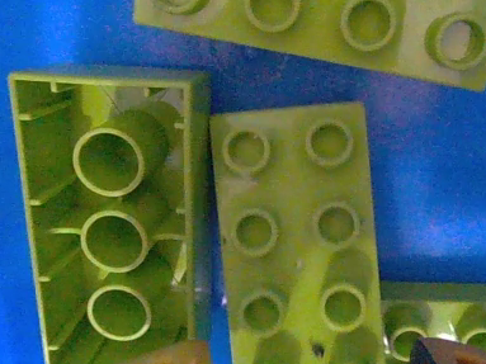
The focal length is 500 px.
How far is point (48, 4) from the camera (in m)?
0.104
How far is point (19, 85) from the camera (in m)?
0.088
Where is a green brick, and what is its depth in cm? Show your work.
Location: (299, 255)
Endpoints: (223, 268), (378, 255)
Size in the image = sqrt((378 - 223)**2 + (268 - 255)**2) = 156 px
Real size ~ 3.3 cm
Distance = focal length * real size / size in the image = 500 * 3.3 / 156 = 10.6 cm
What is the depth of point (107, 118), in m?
0.105
